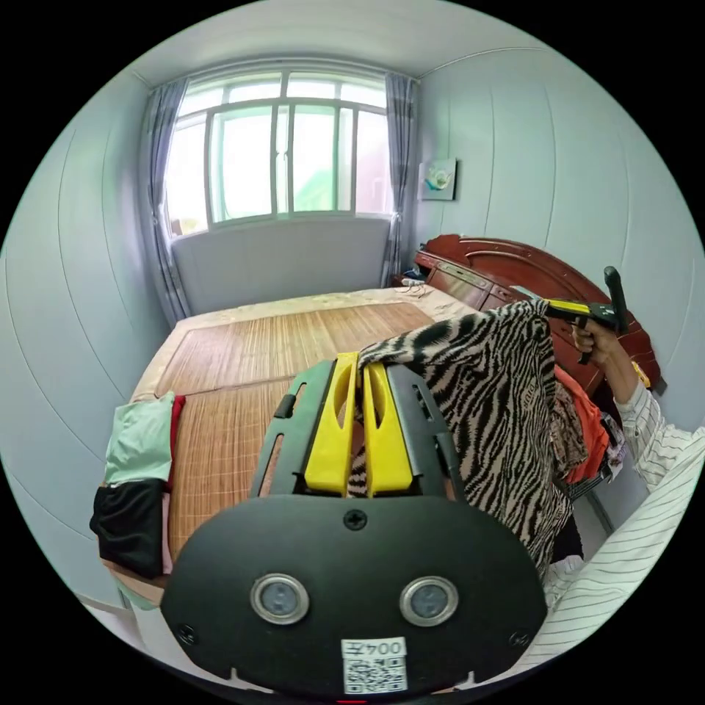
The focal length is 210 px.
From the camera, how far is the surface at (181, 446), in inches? 21.9 in.
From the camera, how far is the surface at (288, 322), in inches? 51.9 in.
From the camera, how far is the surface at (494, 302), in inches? 53.0 in.
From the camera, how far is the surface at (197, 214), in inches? 58.6 in.
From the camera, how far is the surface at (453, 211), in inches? 66.3 in.
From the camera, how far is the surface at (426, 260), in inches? 80.2 in.
